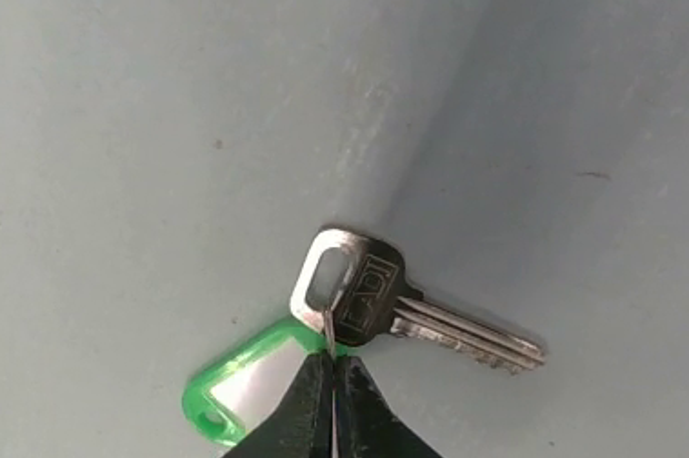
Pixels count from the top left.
After turning the image 90 degrees counterclockwise, is the silver key near (375, 300) above or below the green tag near (242, 388)?
A. above
B. below
Answer: A
After mirroring the image top-to-bottom, which would appear higher, the green tag near (242, 388) or the silver key near (375, 300)?
A. the silver key
B. the green tag
Answer: B
Sorting by position in the frame with the lowest in the image listed first, which of the green tag near (242, 388) or the silver key near (375, 300) comes first?
A. the green tag
B. the silver key
Answer: A
To put a marker next to the green tag near (242, 388) on the side farthest from the silver key near (375, 300), should it go on the right or left of the green tag near (242, 388) in the photo?
A. right
B. left
Answer: B
